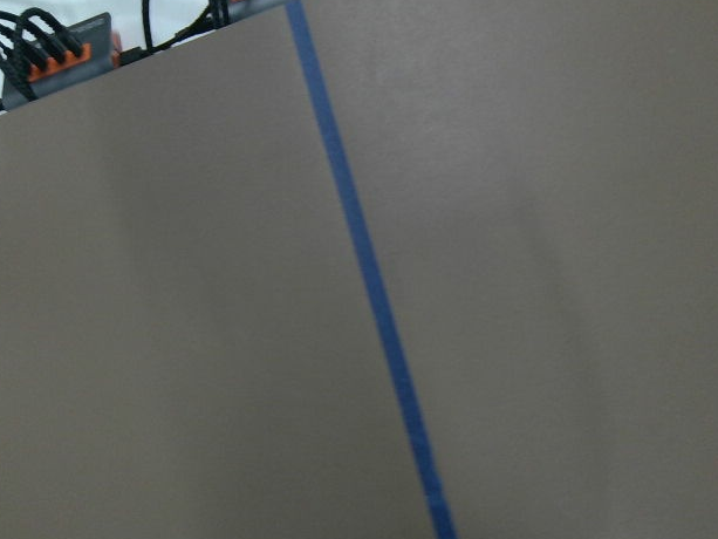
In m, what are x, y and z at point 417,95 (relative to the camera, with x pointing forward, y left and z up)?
(0.297, -0.032, 0.096)

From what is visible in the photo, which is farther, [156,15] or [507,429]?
[156,15]

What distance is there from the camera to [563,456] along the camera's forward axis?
0.878ft

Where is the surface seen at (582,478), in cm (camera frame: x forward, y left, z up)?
(26.5, -10.9, -10.2)

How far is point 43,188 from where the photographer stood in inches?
12.61

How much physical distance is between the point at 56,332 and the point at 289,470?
0.508 ft

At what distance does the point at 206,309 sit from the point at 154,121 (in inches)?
4.57

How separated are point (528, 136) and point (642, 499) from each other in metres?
0.189

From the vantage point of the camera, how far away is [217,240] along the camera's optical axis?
30.3cm

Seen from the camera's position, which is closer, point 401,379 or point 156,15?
point 401,379

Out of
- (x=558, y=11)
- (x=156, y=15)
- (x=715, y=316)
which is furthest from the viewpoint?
(x=156, y=15)

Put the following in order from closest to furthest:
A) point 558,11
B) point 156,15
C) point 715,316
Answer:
point 715,316 < point 558,11 < point 156,15

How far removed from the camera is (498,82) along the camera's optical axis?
292 millimetres

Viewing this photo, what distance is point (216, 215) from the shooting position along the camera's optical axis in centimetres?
30.4

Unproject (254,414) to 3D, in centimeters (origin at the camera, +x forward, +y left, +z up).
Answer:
(28.8, 5.5, -7.7)

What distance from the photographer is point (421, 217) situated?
0.290 metres

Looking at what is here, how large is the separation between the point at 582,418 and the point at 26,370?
303 millimetres

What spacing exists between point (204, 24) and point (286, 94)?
0.116 m

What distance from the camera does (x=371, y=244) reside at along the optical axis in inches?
11.47

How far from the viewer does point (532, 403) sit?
27.2cm

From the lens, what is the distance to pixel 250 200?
30.3 centimetres

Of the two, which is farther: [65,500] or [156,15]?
[156,15]

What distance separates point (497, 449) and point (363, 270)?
0.372 ft
